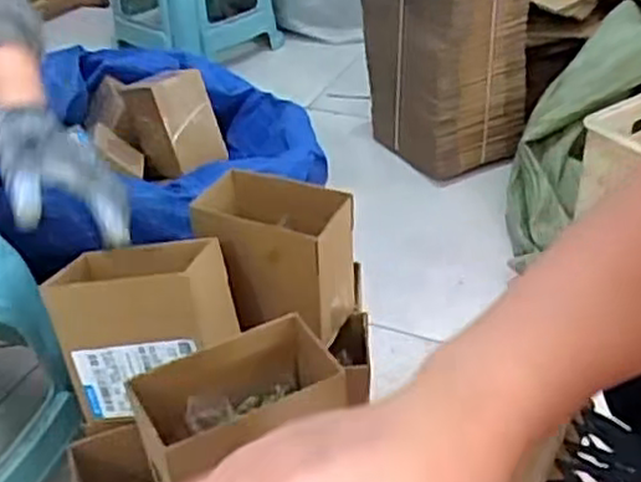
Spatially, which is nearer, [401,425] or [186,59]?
[401,425]

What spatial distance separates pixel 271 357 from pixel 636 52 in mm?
910

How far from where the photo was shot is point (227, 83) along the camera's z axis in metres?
1.389

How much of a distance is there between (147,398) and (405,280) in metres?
0.551

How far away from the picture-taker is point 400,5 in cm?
125.3

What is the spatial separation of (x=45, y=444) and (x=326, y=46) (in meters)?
1.367

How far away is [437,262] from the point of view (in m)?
1.246

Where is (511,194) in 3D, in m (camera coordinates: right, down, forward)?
(0.309, -0.076, 1.260)

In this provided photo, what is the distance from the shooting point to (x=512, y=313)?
0.311 metres

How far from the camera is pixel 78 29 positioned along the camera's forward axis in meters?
2.104

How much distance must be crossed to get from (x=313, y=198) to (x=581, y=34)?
0.795 m

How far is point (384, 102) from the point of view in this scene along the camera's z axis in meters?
1.434

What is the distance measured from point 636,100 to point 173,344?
715 millimetres

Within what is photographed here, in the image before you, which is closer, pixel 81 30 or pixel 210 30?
pixel 210 30

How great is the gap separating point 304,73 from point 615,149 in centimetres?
110.4

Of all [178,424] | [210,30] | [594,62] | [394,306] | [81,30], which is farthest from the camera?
[81,30]

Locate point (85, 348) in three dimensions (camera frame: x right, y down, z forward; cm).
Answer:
(-22.2, 10.2, 75.5)

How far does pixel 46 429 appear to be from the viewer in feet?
2.766

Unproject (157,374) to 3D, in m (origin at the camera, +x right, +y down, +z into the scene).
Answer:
(-0.131, 0.107, 0.637)

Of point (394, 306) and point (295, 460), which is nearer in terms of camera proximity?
point (295, 460)

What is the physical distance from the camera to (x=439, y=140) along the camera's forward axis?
1350 mm

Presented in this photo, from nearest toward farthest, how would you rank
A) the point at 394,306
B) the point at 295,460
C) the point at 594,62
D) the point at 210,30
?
the point at 295,460 → the point at 394,306 → the point at 594,62 → the point at 210,30

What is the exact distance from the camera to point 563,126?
125.1 cm
